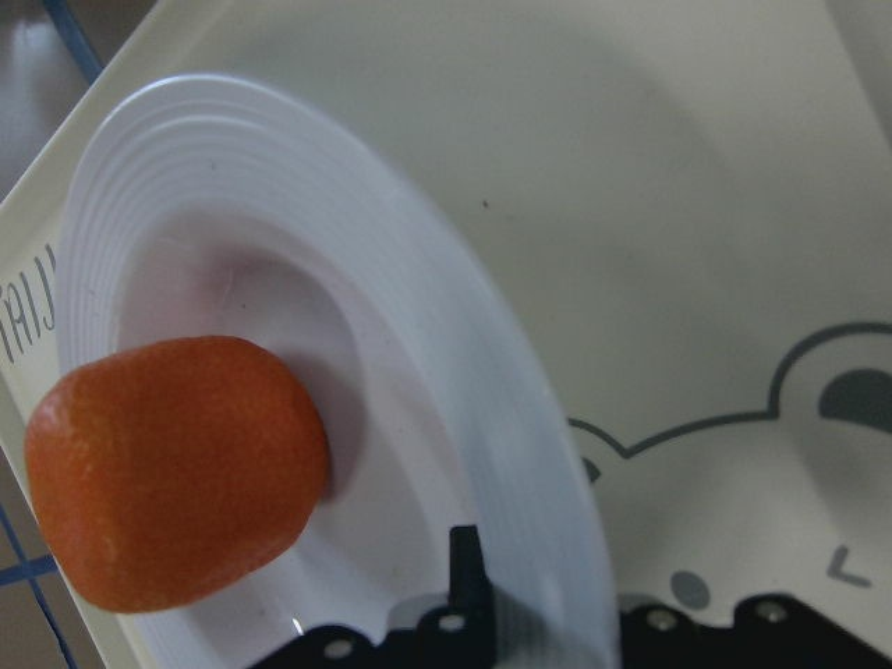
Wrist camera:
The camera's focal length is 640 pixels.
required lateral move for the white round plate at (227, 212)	left
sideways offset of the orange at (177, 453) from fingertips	7 cm left
